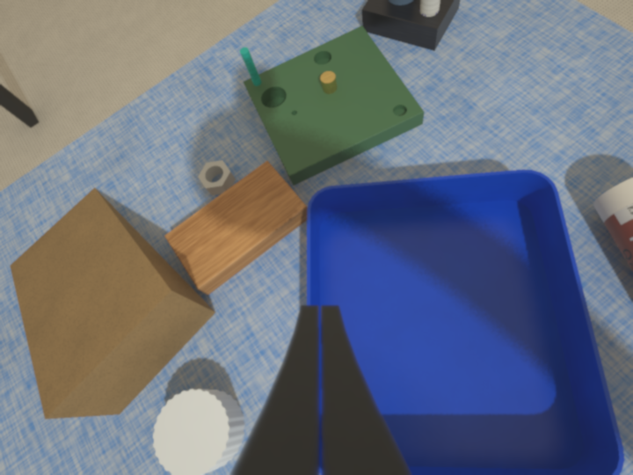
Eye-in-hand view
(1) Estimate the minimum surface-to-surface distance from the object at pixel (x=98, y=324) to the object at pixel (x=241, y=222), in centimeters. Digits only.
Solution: 0.5
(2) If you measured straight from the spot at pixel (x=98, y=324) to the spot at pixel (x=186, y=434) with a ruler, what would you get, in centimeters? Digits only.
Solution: 9.1
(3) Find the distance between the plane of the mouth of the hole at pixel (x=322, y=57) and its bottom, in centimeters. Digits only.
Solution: 0.9
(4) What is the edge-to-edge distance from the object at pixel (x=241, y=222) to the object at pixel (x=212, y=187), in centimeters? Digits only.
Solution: 1.1
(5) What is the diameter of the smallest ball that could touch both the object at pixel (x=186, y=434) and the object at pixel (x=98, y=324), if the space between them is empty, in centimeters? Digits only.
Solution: 3.3
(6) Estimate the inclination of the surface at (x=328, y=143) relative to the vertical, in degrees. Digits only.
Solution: 90
